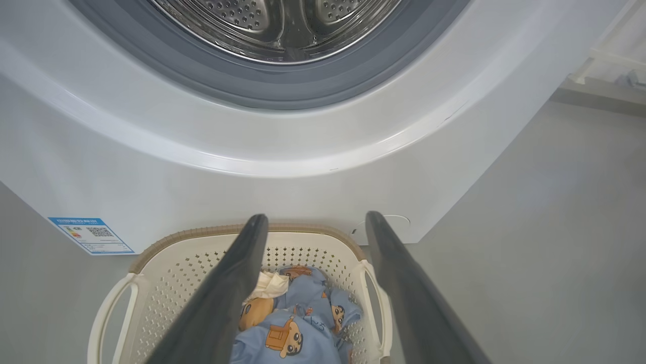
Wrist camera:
Point [70, 88] sits 7.9 inches from the camera.
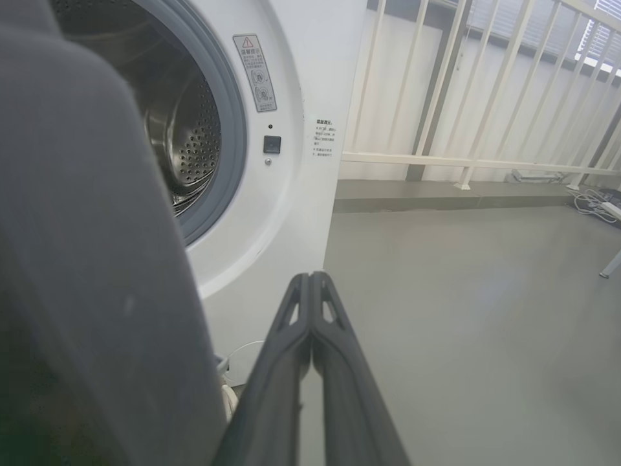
Point [284, 43] sits 13.3 inches from the camera.
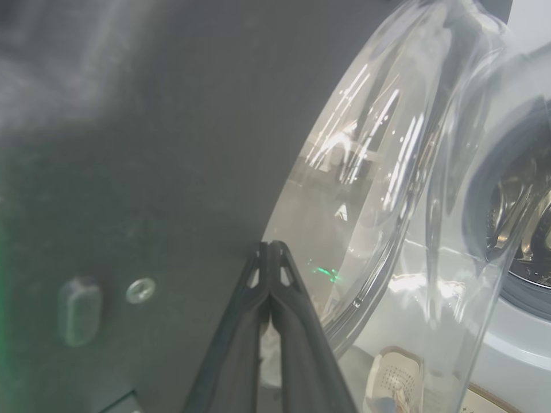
Point [543, 39] sits 11.6 inches from the camera.
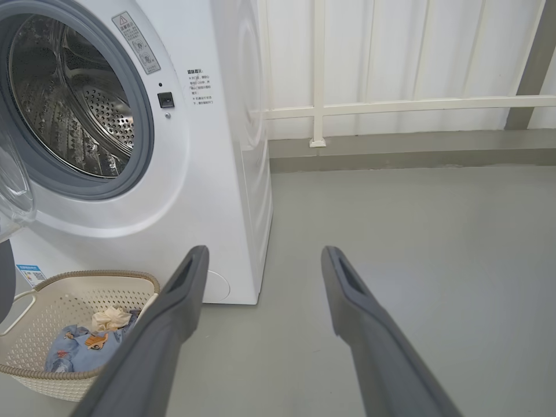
Point [237, 22] sits 17.4 inches from the camera.
